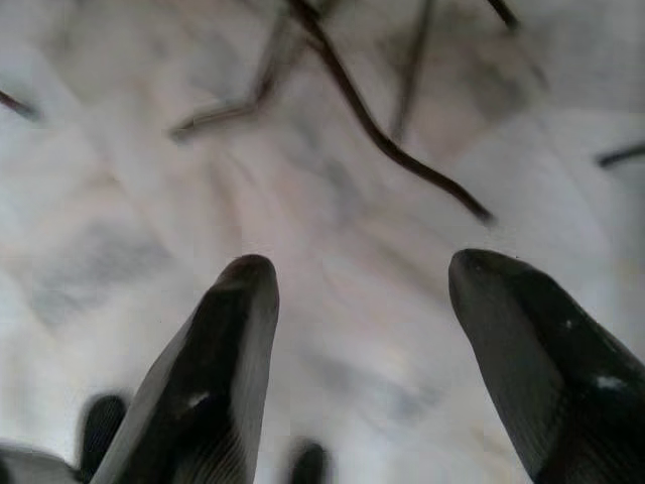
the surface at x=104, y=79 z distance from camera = 87 centimetres
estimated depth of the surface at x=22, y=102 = 87 centimetres
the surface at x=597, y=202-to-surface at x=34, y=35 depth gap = 13 centimetres
